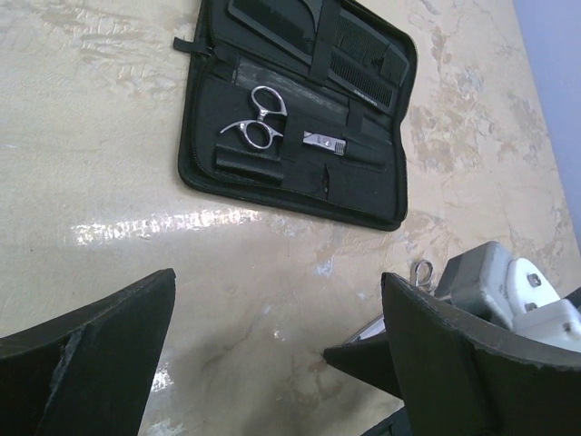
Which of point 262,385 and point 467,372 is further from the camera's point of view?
point 262,385

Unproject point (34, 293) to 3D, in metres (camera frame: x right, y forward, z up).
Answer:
(-0.141, 0.189, -0.039)

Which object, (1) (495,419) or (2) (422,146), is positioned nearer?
(1) (495,419)

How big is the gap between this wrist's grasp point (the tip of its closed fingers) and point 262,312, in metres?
0.121

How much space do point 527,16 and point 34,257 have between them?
85.4 cm

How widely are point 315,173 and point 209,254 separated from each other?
11.1cm

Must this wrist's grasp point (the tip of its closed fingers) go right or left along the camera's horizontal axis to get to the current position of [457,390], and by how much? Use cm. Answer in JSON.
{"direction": "right", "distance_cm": 4.5}

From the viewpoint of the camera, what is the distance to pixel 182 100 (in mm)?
254

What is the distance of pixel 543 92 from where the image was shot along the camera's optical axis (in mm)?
658

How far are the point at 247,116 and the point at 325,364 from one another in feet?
0.672

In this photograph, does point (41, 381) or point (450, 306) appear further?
point (450, 306)

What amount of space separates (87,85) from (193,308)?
15.7cm

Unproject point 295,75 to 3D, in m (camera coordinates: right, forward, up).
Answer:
(-0.001, 0.305, 0.125)

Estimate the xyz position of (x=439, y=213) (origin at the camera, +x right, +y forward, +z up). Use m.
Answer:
(0.163, 0.402, 0.009)

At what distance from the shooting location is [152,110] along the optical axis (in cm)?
24.1

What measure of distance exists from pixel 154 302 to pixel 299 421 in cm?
18.9

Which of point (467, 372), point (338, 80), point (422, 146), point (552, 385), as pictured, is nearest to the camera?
point (552, 385)

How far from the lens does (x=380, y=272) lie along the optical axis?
334mm

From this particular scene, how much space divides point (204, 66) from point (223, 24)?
4.3 cm

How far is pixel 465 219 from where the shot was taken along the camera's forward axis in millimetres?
428

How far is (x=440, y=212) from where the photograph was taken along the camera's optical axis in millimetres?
403

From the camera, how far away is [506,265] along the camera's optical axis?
5.30 inches

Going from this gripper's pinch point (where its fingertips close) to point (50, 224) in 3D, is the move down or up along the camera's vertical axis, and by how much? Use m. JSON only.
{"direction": "up", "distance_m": 0.022}

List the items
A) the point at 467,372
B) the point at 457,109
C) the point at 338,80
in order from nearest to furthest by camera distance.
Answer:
1. the point at 467,372
2. the point at 338,80
3. the point at 457,109

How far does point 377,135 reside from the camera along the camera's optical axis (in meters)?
0.355

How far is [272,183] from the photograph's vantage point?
0.269 metres

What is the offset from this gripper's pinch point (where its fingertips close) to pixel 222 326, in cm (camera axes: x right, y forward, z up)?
(-4.2, 9.4, -4.8)
